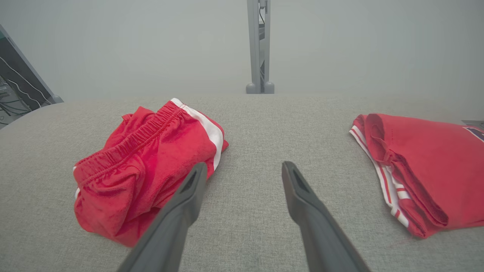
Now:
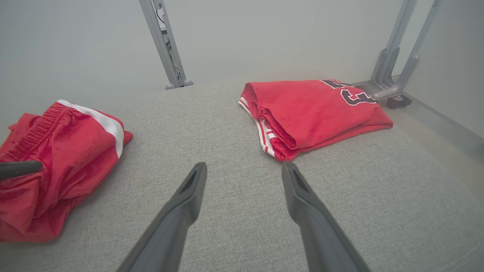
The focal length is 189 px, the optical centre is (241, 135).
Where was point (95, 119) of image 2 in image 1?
[202, 125]
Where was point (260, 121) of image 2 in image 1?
[381, 166]
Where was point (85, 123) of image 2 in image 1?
[192, 128]
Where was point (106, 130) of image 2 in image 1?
[210, 138]
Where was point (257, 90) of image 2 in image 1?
[387, 126]
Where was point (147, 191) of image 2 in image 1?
[242, 222]
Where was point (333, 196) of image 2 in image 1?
out of view
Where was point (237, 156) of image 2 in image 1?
[351, 209]
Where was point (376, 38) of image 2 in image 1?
out of view
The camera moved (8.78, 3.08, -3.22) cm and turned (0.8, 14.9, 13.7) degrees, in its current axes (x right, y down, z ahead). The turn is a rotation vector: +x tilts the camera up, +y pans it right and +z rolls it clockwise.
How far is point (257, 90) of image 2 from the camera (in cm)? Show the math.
Same point in image 1: (387, 126)
Lens distortion: small
Without the rotation = (387, 126) rotated by (-0.8, -14.9, -13.7) degrees = (316, 106)
Disparity in x = 316 - 257 = 59 px
Pixels from centre = 316 - 241 = 75 px
Depth = (focal length · move right - pixels from centre · move ahead) / disparity = (189 · 8.78 - 75 · (-3.22)) / 59 = (1659.42 - (-241.5)) / 59 = 1900.92 / 59 = 32.2 cm
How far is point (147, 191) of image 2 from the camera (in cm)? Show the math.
Same point in image 1: (242, 222)
Lens distortion: small
Without the rotation = (242, 222) rotated by (-0.8, -14.9, -13.7) degrees = (214, 230)
Disparity in x = 214 - 147 = 67 px
Pixels from centre = 214 - 241 = -27 px
Depth = (focal length · move right - pixels from centre · move ahead) / disparity = (189 · 8.78 - (-27) · (-3.22)) / 67 = (1659.42 - 86.94) / 67 = 1572.48 / 67 = 23.5 cm
